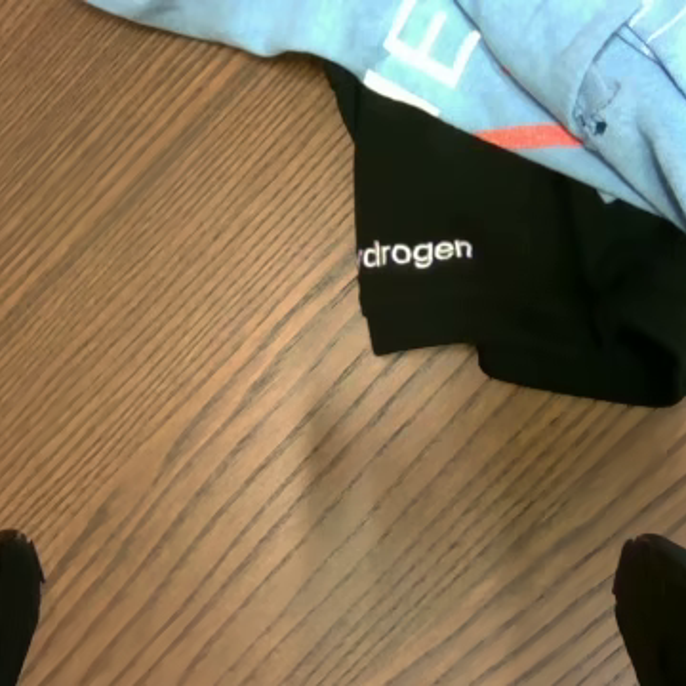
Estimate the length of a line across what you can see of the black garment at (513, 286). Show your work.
True size ~ 6.8 cm
Endpoints: (480, 358), (564, 178)
Apparent size = sqrt((564 - 480)**2 + (358 - 178)**2) = 199 px
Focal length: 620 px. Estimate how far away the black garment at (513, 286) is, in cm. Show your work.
Depth = focal length * true size / apparent size = 620 * 6.8 / 199 = 21.2 cm
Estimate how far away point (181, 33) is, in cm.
25.5
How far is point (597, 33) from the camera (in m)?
0.20
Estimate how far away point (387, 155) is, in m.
0.23
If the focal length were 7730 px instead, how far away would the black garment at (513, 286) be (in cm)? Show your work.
Depth = focal length * true size / apparent size = 7730 * 6.8 / 199 = 264.1 cm
